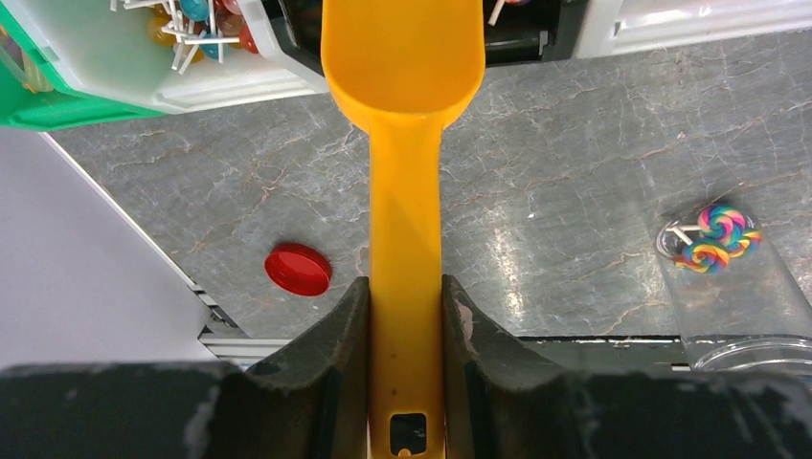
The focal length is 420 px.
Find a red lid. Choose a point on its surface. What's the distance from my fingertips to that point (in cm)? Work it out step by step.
Where the fingertips would meet: at (407, 282), depth ~ 14.9 cm
Red lid: at (297, 267), depth ~ 39.9 cm
Ahead = object depth - fingertip depth = 39.9 - 14.9 = 25.0 cm
Right of the fingertips ~ -10.9 cm
Down from the fingertips ~ 1.7 cm
Distance = sqrt(ahead**2 + right**2 + down**2) = sqrt(25.0**2 + (-10.9)**2 + 1.7**2) = 27.3 cm
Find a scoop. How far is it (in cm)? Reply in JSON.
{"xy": [401, 47], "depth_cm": 12.7}
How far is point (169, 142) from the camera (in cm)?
32.5
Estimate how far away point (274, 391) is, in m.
0.041
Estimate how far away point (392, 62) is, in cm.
12.6
